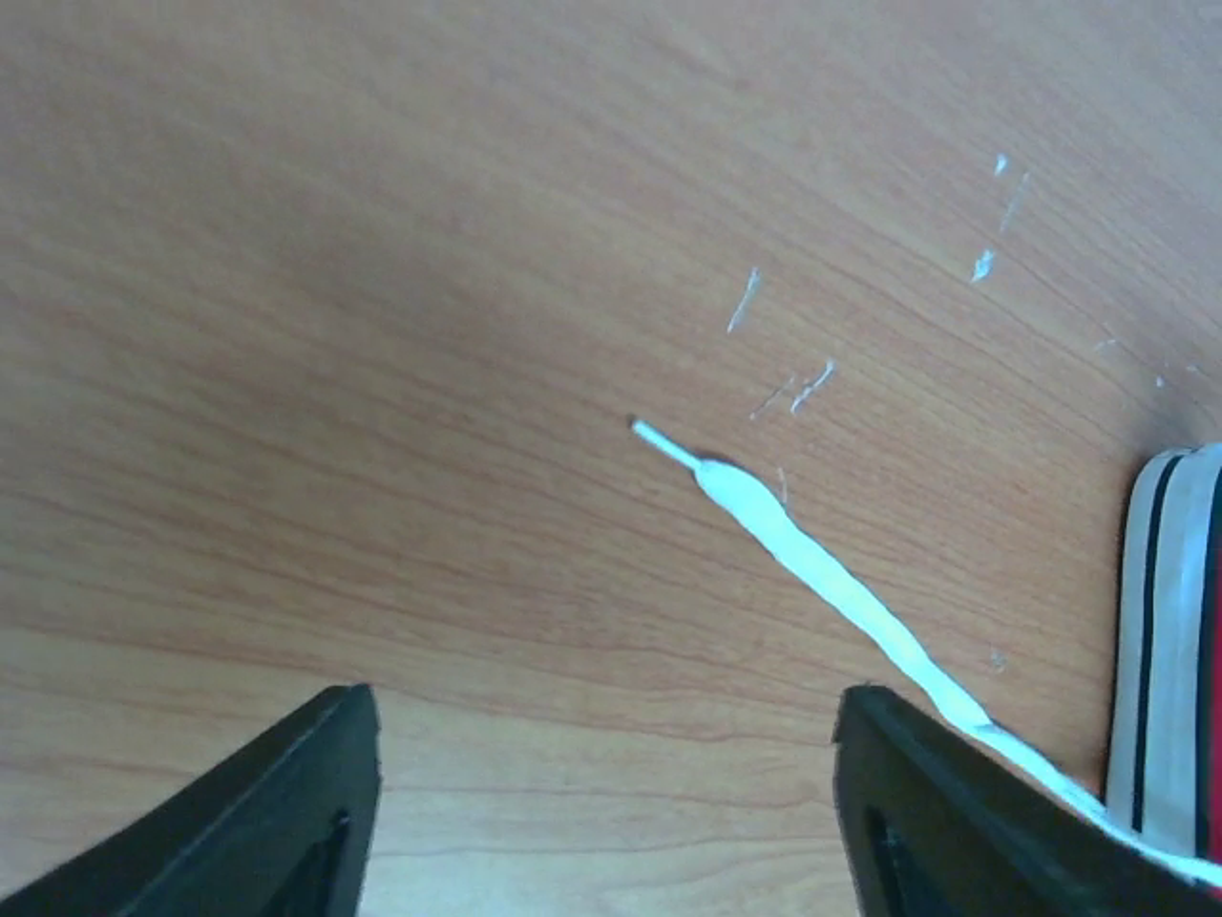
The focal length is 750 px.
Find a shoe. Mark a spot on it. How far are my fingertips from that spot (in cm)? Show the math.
Where the fingertips would meet: pixel (609, 731), depth ~ 9.5 cm
Shoe: pixel (1165, 763), depth ~ 22.4 cm
Forward = object depth - fingertip depth = 22.4 - 9.5 = 12.9 cm
Right of the fingertips ~ 16.9 cm
Down from the fingertips ~ 5.7 cm
Total distance = sqrt(forward**2 + right**2 + down**2) = sqrt(12.9**2 + 16.9**2 + 5.7**2) = 22.0 cm
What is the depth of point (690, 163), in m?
0.184
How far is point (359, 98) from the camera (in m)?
0.148
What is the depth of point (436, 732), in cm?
14.4
